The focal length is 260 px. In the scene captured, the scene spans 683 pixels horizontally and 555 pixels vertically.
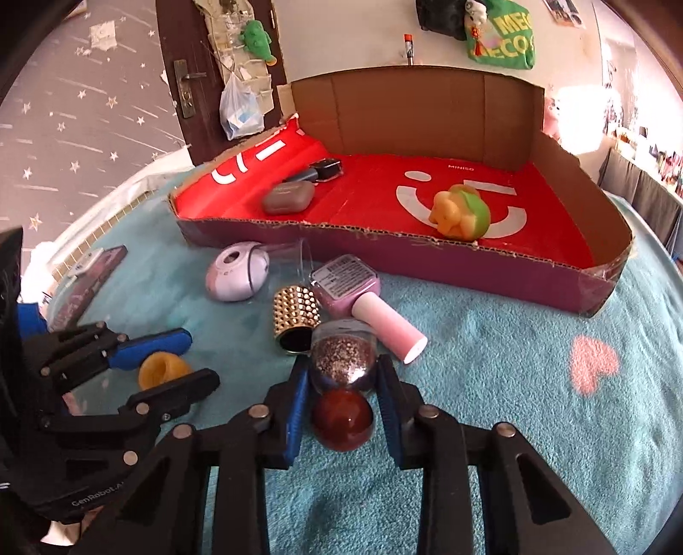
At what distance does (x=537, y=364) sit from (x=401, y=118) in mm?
338

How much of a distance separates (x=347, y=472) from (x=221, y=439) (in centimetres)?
5.7

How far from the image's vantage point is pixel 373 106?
29.5 centimetres

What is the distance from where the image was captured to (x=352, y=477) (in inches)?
3.63

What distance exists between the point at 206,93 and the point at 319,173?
3.038ft

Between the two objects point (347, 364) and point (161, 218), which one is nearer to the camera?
point (347, 364)

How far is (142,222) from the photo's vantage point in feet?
1.128

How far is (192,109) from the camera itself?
2.205 ft

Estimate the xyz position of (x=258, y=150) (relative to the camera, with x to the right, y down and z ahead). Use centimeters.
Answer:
(-11.1, -19.3, 29.4)

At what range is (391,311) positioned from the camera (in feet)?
0.443

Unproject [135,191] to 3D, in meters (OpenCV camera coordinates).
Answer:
(-0.608, -0.309, 0.542)

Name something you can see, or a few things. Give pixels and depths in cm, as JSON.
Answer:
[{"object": "gold studded cylinder", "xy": [297, 318], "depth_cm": 13.1}, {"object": "grey case", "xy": [288, 197], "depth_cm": 23.5}, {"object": "dark red round cap", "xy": [342, 421], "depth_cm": 9.1}, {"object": "yellow-green toy", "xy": [461, 214], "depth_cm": 16.2}, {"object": "pink bottle", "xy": [350, 286], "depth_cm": 14.5}, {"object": "glitter bottle", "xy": [344, 363], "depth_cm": 10.4}]

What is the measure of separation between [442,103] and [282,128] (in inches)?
8.95

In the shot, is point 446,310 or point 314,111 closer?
point 446,310

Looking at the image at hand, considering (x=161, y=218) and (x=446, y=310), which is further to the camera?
(x=161, y=218)

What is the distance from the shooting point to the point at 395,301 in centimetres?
15.6

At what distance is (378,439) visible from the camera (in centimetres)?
10.3

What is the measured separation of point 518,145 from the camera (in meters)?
0.247
